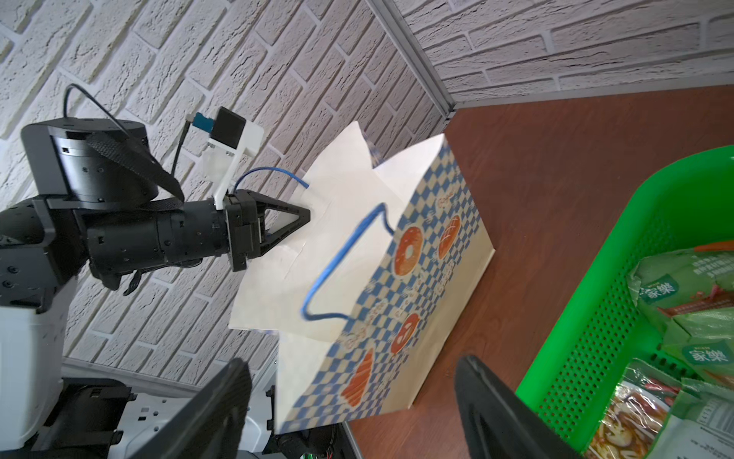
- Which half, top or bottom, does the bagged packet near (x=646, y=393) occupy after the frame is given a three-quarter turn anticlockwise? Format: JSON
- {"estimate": "bottom"}
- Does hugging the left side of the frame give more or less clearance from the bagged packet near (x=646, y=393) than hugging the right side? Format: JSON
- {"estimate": "more"}
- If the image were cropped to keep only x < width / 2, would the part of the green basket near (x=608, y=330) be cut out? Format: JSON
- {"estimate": "yes"}
